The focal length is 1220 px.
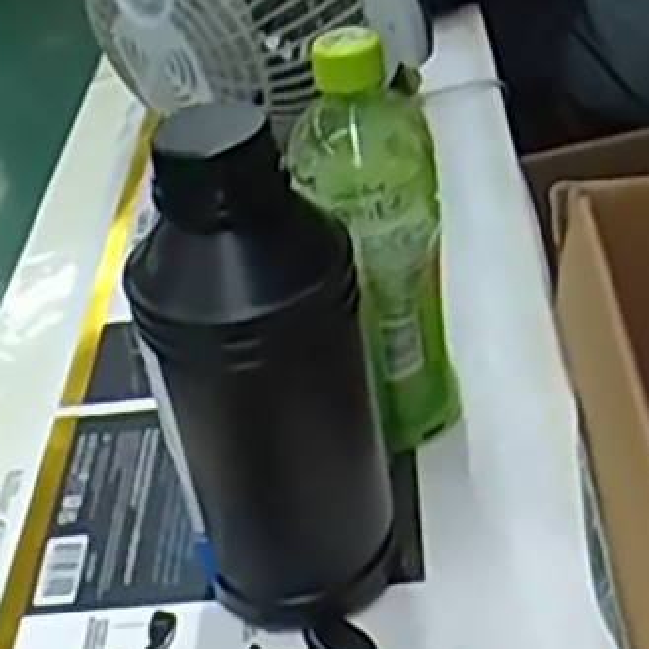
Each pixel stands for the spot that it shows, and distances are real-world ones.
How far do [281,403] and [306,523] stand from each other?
0.065 m

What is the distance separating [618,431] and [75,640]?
25.8cm

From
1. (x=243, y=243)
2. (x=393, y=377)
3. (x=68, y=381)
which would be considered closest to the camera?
(x=243, y=243)

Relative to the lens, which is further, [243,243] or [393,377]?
[393,377]

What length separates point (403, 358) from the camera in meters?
0.579

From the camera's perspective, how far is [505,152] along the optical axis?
33.32 inches

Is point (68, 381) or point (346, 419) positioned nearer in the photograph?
point (346, 419)

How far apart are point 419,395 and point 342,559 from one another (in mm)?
109

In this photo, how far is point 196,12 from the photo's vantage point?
763mm

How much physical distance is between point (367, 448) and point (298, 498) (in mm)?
35

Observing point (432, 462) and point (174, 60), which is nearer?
point (432, 462)

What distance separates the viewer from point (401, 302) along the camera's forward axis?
1.853ft

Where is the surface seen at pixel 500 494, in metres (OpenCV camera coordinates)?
(0.084, 0.082, 0.583)

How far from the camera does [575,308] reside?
2.096 ft

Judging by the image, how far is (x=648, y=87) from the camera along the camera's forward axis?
1269mm

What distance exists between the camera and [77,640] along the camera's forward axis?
0.541 metres

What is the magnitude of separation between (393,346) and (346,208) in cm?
7.8

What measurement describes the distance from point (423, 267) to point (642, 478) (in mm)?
139

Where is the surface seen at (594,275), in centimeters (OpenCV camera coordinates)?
(13.8, -2.5, 62.3)

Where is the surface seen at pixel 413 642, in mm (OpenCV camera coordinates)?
(38, 134, 513)

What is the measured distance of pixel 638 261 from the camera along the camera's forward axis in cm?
71.9

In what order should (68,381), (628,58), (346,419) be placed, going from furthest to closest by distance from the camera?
(628,58) > (68,381) > (346,419)

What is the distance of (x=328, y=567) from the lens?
0.524 meters
